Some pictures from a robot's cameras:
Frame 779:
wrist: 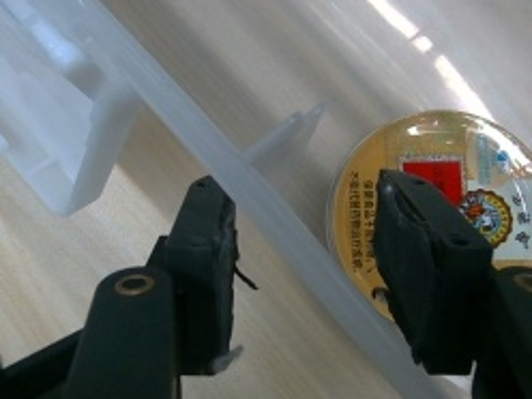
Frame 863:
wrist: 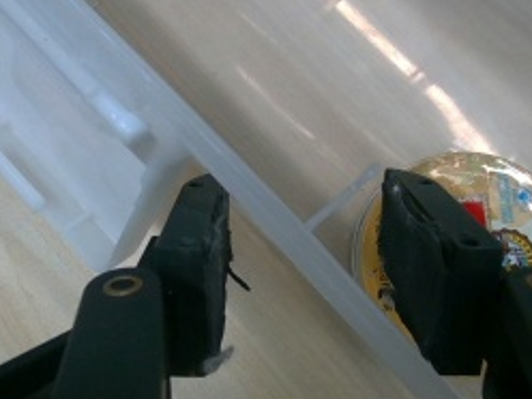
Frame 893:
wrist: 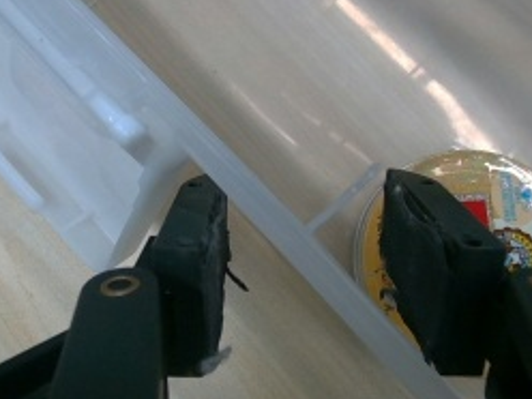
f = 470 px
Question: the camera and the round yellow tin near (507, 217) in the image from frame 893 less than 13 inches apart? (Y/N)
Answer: Y

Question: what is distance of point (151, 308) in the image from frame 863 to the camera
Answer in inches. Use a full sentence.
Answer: Measured from the camera, point (151, 308) in the image from frame 863 is 2.6 inches away.

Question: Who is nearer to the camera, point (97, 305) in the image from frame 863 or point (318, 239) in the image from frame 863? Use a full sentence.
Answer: Weighing point (97, 305) in the image from frame 863 against point (318, 239) in the image from frame 863 for camera distance, the nearer is point (97, 305) in the image from frame 863.

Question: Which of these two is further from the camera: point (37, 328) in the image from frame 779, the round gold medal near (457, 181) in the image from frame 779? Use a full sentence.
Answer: Between the round gold medal near (457, 181) in the image from frame 779 and point (37, 328) in the image from frame 779, the one that lies farther from the camera is point (37, 328) in the image from frame 779.

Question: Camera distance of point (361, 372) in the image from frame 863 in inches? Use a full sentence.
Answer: From the lens, point (361, 372) in the image from frame 863 is about 6.4 inches away.

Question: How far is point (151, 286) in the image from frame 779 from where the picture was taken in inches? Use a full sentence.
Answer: The depth of point (151, 286) in the image from frame 779 is 2.7 inches.

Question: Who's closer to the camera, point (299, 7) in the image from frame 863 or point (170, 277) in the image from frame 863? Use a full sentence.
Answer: Comparing point (299, 7) in the image from frame 863 and point (170, 277) in the image from frame 863, the smaller distance from the camera belongs to point (170, 277) in the image from frame 863.

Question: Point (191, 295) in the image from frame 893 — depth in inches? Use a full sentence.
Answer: The range from the camera to point (191, 295) in the image from frame 893 is 2.9 inches.

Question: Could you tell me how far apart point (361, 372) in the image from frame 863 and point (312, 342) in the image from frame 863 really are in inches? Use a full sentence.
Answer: The distance from point (361, 372) in the image from frame 863 to point (312, 342) in the image from frame 863 is 0.8 inches.

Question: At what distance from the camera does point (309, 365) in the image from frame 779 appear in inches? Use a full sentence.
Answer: Along the camera's viewing axis, point (309, 365) in the image from frame 779 is 6.5 inches out.

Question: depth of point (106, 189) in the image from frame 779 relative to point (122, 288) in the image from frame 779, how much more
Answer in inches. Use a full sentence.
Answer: The additional distance from the camera to point (106, 189) in the image from frame 779, beyond point (122, 288) in the image from frame 779, is 4.0 inches.

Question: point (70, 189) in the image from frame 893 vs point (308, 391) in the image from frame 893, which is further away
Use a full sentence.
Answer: Given point (70, 189) in the image from frame 893 and point (308, 391) in the image from frame 893, the farther one from the lens is point (308, 391) in the image from frame 893.

